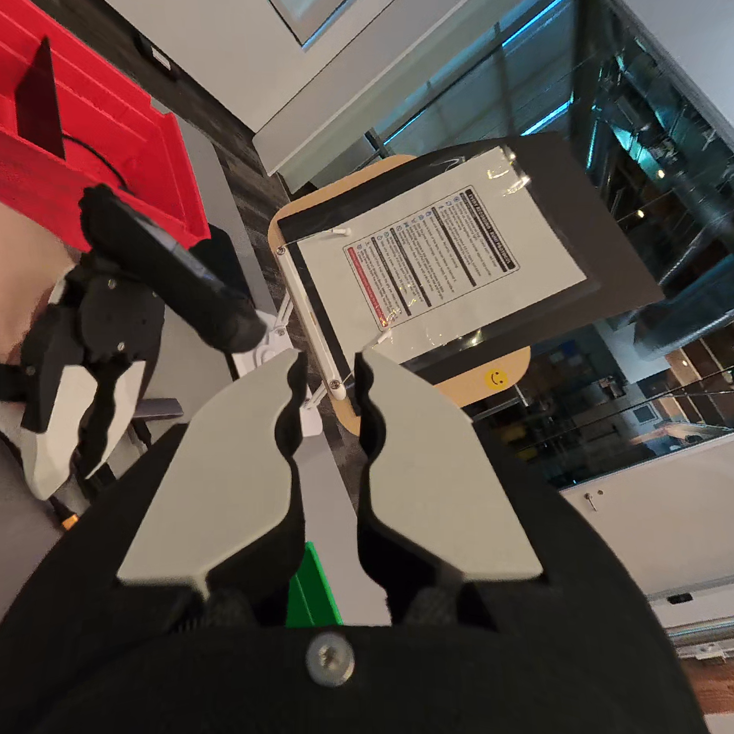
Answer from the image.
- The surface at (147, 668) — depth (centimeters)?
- about 4.6cm
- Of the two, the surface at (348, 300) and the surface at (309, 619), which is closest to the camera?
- the surface at (309, 619)
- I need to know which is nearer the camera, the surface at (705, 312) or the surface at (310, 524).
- the surface at (310, 524)
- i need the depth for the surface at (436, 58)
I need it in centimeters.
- about 321.7cm
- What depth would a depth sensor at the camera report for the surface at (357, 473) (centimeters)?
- about 220.8cm
